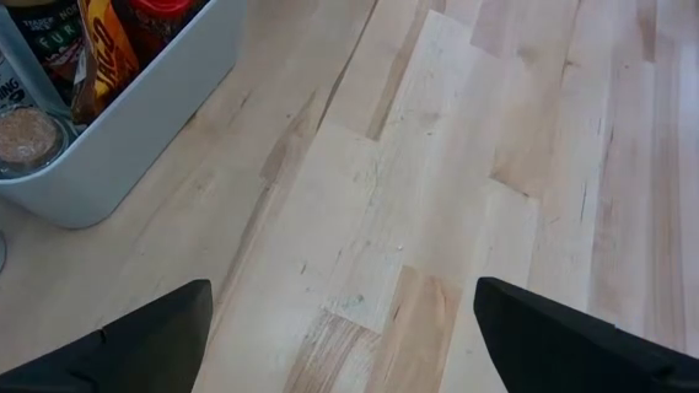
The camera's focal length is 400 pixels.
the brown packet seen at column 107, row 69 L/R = Left.
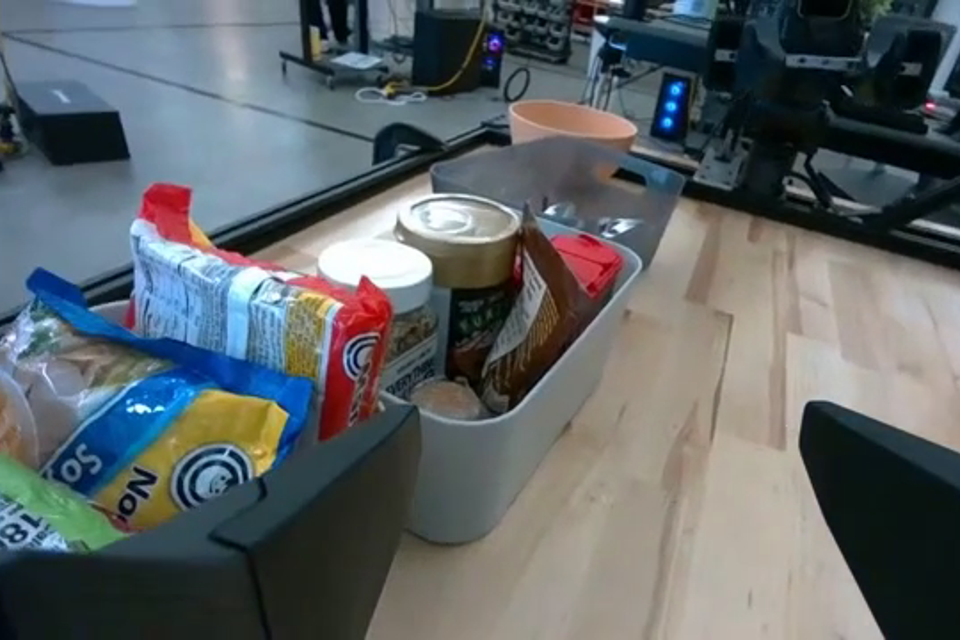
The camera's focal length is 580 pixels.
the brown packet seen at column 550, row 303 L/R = Left.
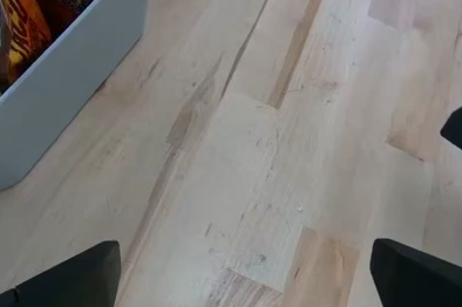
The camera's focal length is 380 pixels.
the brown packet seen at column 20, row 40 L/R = Left.
